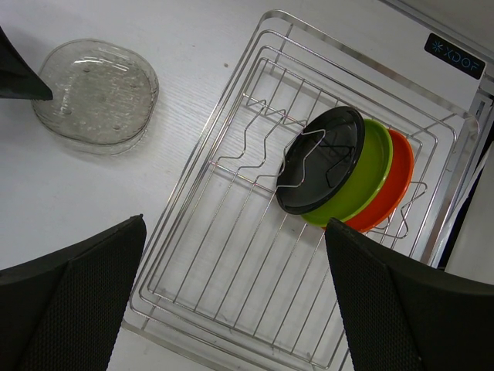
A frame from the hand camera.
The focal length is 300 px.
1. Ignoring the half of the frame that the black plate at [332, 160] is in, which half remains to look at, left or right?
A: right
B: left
B
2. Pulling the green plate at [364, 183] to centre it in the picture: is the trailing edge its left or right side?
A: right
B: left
A
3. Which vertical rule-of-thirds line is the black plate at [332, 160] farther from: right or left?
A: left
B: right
A
